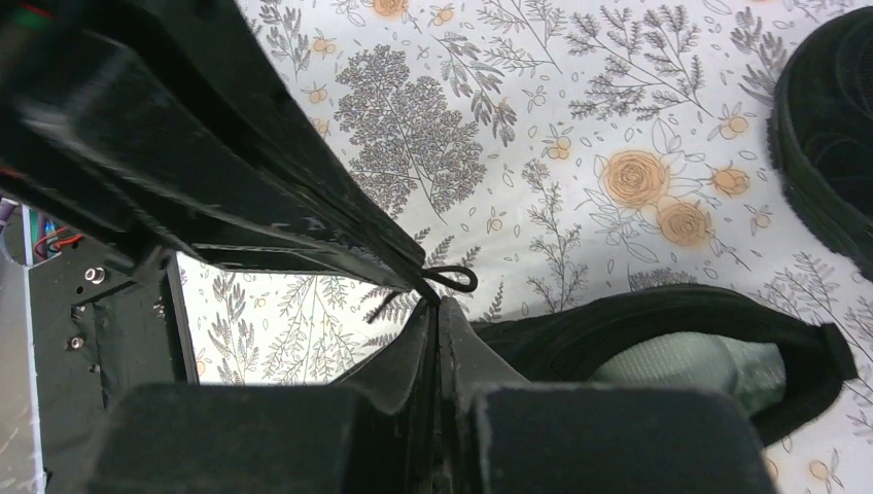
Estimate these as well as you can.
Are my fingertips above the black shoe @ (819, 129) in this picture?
No.
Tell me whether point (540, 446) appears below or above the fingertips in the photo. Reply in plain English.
Point (540, 446) appears below the fingertips in the photo.
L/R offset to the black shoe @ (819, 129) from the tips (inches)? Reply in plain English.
From here, 7.7 inches right.
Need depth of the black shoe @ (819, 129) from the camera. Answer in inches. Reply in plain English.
Close to 8.9 inches.
